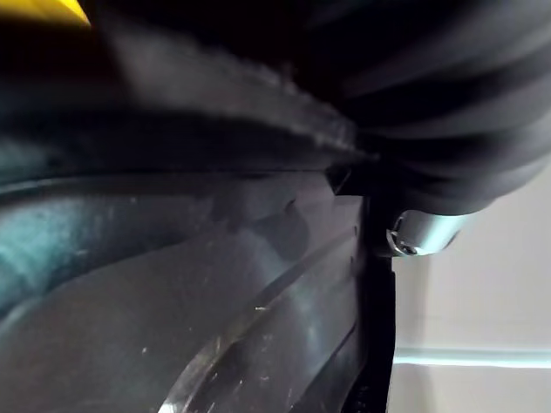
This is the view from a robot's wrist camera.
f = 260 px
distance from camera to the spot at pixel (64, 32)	3.7 centimeters
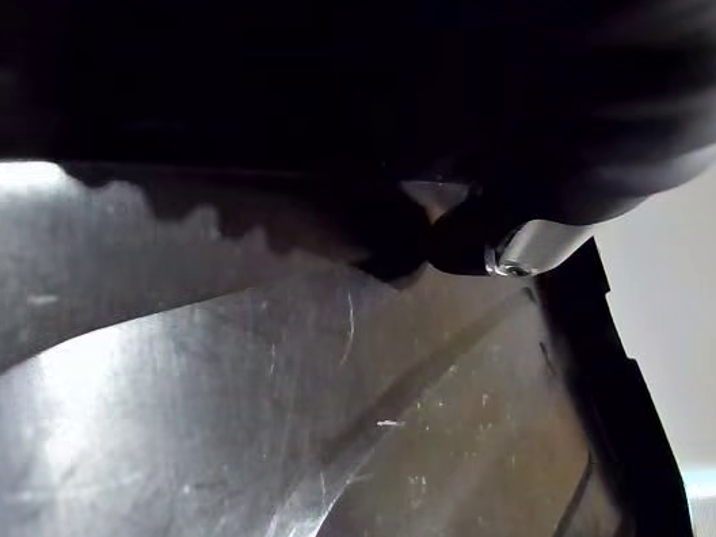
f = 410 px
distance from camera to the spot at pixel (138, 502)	6.8 centimeters
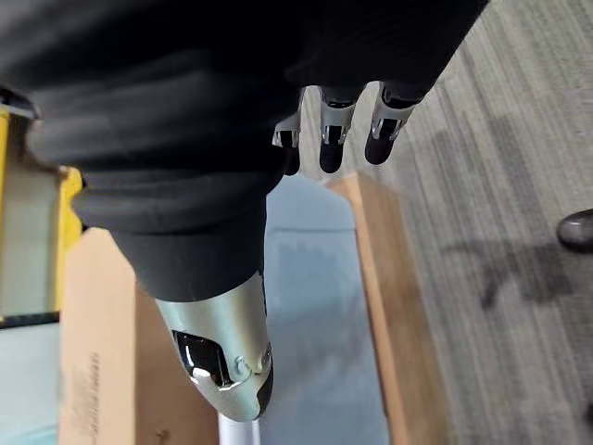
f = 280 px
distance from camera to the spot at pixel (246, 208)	6.4 centimeters
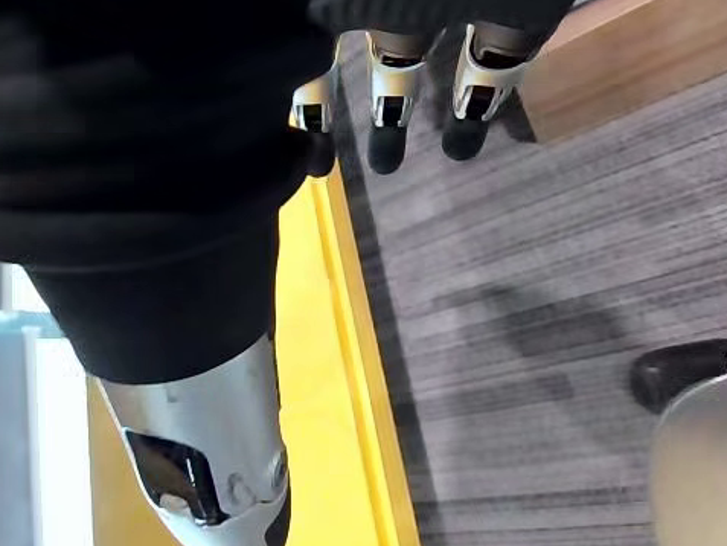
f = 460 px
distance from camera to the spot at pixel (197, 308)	6.1 centimeters
